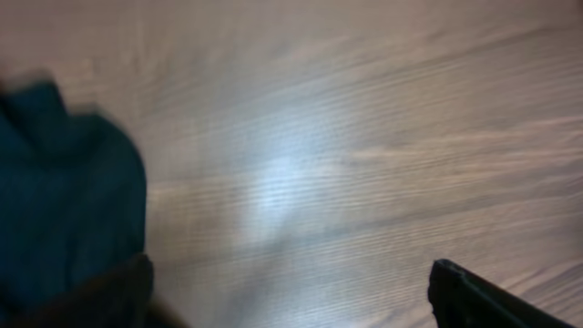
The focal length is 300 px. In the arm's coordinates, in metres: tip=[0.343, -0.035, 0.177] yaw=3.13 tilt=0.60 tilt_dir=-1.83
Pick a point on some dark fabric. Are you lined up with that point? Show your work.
Dark fabric: pixel (74, 177)
Spot straight below the gripper: (257, 224)
Error right in the image ≈ -0.153 m
Error up in the image ≈ 0.039 m
Image right, in the arm's axes = (cos(yaw), sin(yaw)) = (cos(3.13), sin(3.13)) = (-1.000, 0.012)
Image up, in the arm's axes = (-sin(yaw), cos(yaw)) = (-0.012, -1.000)
Move = error right × image right + error up × image up = -0.153 × (-1.000, 0.012) + 0.039 × (-0.012, -1.000) = (0.153, -0.041) m
Target = tip + move = (0.343, -0.035) + (0.153, -0.041) = (0.496, -0.076) m
Length of the move = √(0.153² + (-0.041)²) = 0.158 m
Lined up (within 0.02 m)? 0.158 ≥ 0.02, so no
